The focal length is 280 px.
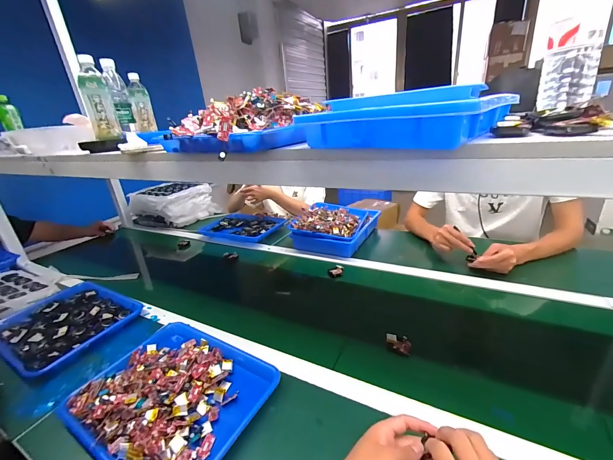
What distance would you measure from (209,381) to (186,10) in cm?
237.0

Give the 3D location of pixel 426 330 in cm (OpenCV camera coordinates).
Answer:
(32.0, 26.8, 75.2)

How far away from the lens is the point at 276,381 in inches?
19.70

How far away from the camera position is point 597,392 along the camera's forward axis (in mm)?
699

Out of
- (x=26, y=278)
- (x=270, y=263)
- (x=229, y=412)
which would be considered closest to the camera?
(x=229, y=412)

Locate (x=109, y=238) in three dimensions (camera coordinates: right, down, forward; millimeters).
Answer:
(-924, 42, 1327)

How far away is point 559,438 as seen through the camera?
1.364 feet

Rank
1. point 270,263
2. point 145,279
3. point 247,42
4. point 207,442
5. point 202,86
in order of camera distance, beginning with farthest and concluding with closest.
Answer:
point 247,42
point 202,86
point 145,279
point 270,263
point 207,442

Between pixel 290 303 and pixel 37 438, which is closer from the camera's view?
pixel 37 438

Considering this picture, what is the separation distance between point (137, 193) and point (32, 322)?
70.0 cm

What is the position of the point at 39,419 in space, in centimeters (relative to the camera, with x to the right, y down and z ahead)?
(-47.0, 33.3, 49.9)

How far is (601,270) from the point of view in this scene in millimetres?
755

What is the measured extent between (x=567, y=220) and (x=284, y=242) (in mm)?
921

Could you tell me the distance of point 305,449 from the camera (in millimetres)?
475

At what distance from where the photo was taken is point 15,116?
1031 mm

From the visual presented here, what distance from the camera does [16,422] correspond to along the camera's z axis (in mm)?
478

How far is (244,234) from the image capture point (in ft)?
3.707

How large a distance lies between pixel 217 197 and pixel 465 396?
4.425ft

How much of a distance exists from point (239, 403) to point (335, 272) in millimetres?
446

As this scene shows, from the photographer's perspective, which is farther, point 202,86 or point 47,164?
point 202,86

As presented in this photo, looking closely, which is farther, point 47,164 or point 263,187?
point 263,187

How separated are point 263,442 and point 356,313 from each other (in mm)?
403

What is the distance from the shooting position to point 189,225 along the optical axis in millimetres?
1380
